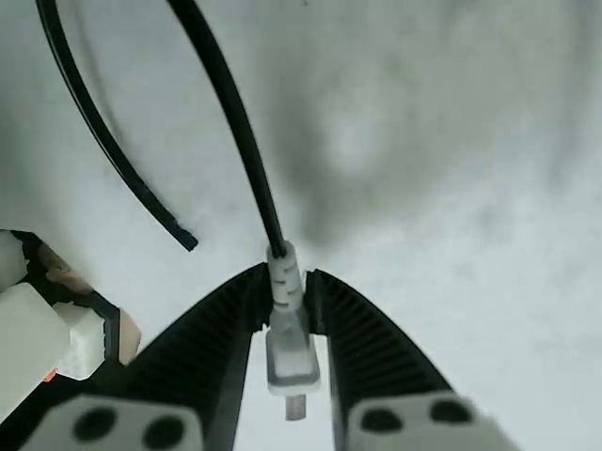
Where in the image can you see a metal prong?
(293, 407)

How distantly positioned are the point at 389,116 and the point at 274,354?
7.6 centimetres

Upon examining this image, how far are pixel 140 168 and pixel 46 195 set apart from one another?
58mm

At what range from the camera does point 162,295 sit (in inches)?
7.55

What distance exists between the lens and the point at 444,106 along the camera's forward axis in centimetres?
10.5

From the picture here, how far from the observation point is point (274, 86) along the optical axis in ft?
0.386

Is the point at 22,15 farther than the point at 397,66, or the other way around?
the point at 22,15

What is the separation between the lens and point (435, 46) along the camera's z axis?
9.9 centimetres

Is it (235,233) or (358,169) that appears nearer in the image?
(358,169)

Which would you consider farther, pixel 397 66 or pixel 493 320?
pixel 493 320

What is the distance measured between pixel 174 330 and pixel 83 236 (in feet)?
0.362

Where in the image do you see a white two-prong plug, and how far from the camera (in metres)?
(287, 349), 0.126 metres

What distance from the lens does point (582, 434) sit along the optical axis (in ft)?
0.487

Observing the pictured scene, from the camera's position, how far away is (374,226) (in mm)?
131

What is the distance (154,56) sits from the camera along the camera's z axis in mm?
126

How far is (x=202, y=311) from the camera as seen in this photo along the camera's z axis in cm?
10.9

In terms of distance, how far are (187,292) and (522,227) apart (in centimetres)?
13.3

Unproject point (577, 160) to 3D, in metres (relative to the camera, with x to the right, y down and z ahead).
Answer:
(0.064, -0.016, 0.101)

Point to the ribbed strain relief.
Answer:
[284, 272]

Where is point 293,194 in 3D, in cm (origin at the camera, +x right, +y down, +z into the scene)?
(-0.5, -1.0, 13.5)
